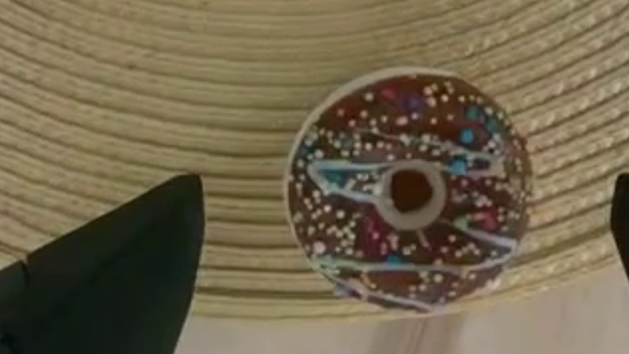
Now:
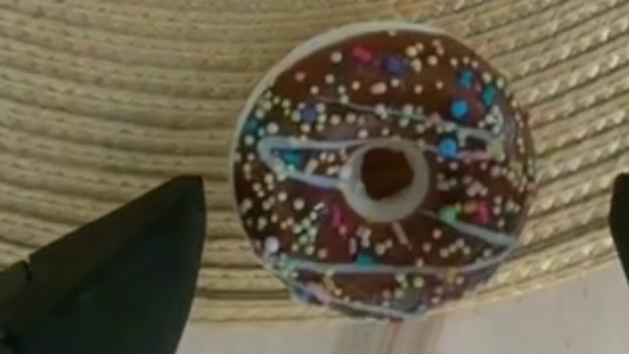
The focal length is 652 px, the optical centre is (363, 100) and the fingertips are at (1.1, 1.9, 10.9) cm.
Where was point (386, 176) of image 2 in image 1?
[410, 192]
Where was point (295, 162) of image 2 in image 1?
[337, 180]
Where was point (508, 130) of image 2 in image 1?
[507, 152]
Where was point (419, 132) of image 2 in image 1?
[435, 155]
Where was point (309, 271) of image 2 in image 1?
[349, 268]
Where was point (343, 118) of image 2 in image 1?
[374, 145]
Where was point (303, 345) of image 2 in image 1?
[345, 338]
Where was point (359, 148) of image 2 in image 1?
[388, 169]
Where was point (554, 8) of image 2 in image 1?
[548, 53]
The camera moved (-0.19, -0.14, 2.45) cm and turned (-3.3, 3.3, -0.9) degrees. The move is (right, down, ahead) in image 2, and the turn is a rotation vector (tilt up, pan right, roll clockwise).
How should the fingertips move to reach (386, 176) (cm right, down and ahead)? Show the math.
In image 1: (410, 192)
Lens distortion: small
With the camera's turn undone = (410, 192) rotated by (3.3, -3.3, 0.9) degrees = (371, 154)
Disparity in y = 154 - 176 = -22 px
Pixels from centre = 154 - 100 = 54 px
Depth = (focal length * move down - pixels from centre * move ahead) / disparity = (652 * (-0.14) - 54 * 2.45) / (-22) = (-91.28 - 132.3) / (-22) = -223.58 / (-22) = 10.2 cm
Right of the camera = (x - centre x) * depth / focal length = (386 - 363) * 10.2 / 652 = 0.4 cm
Down from the camera = (y - centre y) * depth / focal length = (176 - 100) * 10.2 / 652 = 1.2 cm
From the fingertips = (right, down, depth) - fingertips = (0.4, 1.2, 10.2) - (1.1, 1.9, 10.9) = (-0.7, -0.7, -0.7) cm
Is that point where the fingertips would close? yes
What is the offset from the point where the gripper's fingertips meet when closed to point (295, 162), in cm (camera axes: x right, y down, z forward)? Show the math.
In image 1: (337, 180)
Lens distortion: small
With the camera's turn undone = (337, 180) rotated by (3.3, -3.3, 0.9) degrees = (299, 142)
Disparity in y = 142 - 162 = -20 px
Pixels from centre = 142 - 100 = 42 px
Depth = (focal length * move down - pixels from centre * move ahead) / disparity = (652 * (-0.14) - 42 * 2.45) / (-20) = (-91.28 - 102.9) / (-20) = -194.18 / (-20) = 9.7 cm
Right of the camera = (x - centre x) * depth / focal length = (295 - 363) * 9.7 / 652 = -1.0 cm
Down from the camera = (y - centre y) * depth / focal length = (162 - 100) * 9.7 / 652 = 0.9 cm
From the fingertips = (right, down, depth) - fingertips = (-1.0, 0.9, 9.7) - (1.1, 1.9, 10.9) = (-2.1, -1.0, -1.2) cm
Is that point where the fingertips would close? maybe
